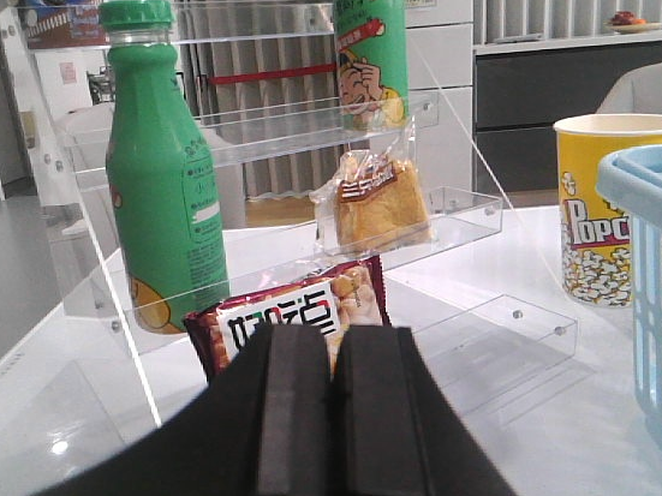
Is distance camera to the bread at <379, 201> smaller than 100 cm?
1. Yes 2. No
1

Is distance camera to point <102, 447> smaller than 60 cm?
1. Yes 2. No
1

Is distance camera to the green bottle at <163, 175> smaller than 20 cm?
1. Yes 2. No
2

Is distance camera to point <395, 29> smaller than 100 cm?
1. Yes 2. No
1

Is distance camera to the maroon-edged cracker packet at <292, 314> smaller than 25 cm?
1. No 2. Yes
1

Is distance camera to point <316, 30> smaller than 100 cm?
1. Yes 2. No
1

